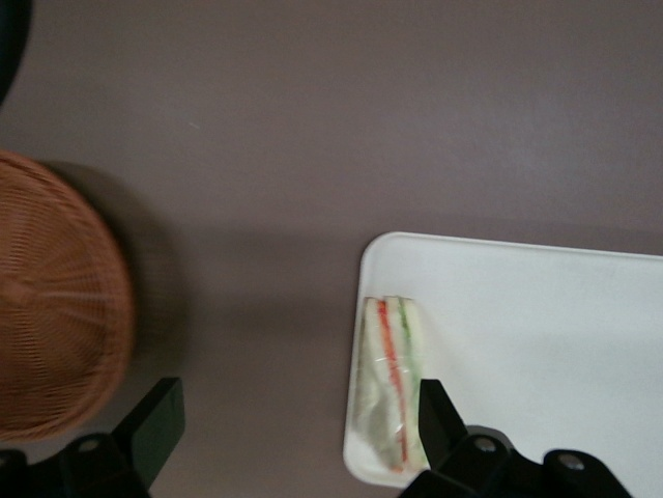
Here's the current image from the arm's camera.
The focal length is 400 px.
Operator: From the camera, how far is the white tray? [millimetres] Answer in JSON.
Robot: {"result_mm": 385}
